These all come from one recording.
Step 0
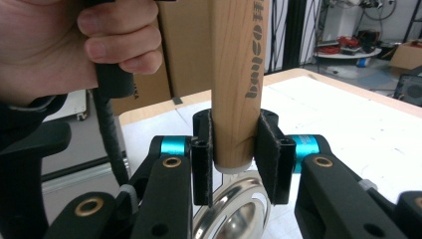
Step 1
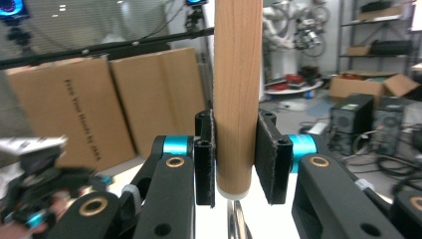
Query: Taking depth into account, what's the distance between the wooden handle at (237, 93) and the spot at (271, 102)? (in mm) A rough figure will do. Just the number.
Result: 2935
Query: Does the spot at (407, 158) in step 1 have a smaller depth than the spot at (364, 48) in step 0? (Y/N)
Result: Y
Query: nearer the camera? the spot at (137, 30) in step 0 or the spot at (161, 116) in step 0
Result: spot at (137, 30) in step 0
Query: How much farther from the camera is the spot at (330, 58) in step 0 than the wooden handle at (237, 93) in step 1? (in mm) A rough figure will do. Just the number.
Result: 2714
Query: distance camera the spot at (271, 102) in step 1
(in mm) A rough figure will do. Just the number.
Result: 2902
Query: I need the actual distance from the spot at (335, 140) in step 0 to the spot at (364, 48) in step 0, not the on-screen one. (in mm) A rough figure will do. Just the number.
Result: 3005
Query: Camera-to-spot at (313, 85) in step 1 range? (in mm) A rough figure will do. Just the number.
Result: 2987
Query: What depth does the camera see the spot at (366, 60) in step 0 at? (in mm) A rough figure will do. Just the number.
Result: 2552
